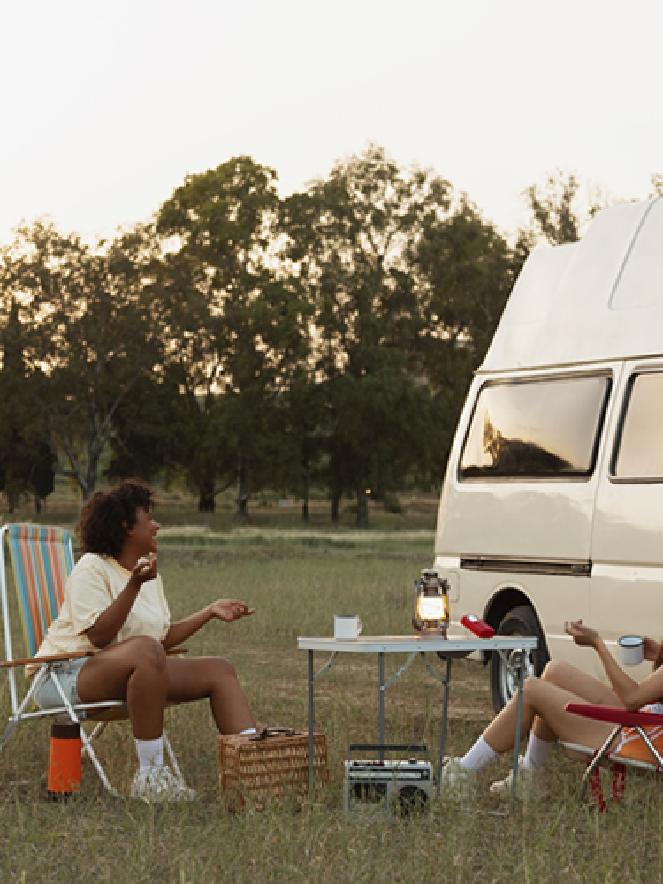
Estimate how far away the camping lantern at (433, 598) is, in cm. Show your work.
Edge pixels: (432, 569), (430, 636)
True size ~ 31.6 cm
Size in the image = sqrt((432 - 430)**2 + (636 - 569)**2) = 67 px
Focal length ~ 1590 px
Depth = focal length * true size / size in the image = 1590 * 31.6 / 67 = 749.9 cm
